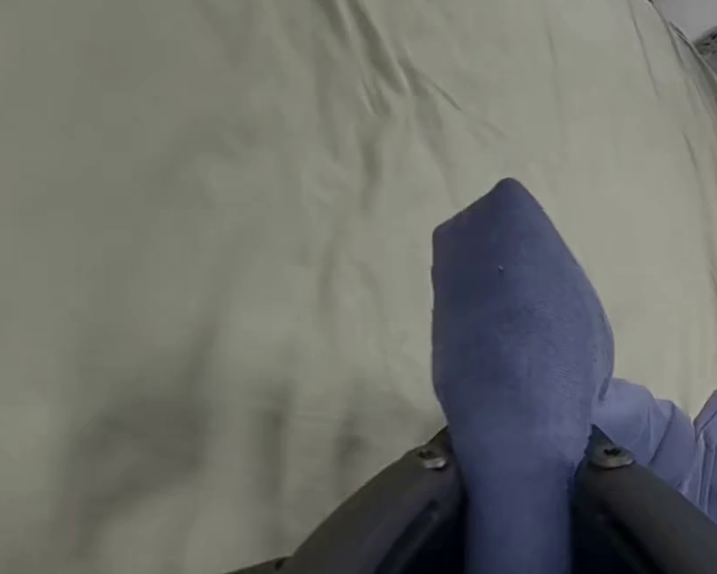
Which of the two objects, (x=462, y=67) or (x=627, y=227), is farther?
(x=627, y=227)

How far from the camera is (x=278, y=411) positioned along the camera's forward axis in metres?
0.21

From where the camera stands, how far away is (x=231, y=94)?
242 mm

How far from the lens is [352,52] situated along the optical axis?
0.30 metres

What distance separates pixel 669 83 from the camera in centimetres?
69.7

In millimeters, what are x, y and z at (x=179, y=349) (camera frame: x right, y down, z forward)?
(-72, 26, 195)

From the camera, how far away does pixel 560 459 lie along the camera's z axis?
0.285ft

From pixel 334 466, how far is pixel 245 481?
4.0 centimetres

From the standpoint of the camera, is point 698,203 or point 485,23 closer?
point 485,23

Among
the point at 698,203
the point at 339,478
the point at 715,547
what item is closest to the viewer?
the point at 715,547

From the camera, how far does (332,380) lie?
22.4 cm

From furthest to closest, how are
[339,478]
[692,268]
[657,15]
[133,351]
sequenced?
[657,15] → [692,268] → [339,478] → [133,351]

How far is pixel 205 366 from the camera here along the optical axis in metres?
0.20

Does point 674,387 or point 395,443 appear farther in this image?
point 674,387

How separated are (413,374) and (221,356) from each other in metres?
0.09

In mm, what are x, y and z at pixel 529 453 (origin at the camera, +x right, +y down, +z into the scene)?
(30, 32, 88)

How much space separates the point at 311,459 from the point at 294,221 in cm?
10.8

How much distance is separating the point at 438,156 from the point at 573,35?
37.5cm

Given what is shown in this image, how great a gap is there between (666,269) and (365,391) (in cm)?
37.3

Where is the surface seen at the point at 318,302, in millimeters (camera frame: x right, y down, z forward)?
(-18, 7, 234)

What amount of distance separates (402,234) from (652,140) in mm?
466

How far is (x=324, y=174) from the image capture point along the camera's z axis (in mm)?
258

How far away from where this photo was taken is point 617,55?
1.931 feet
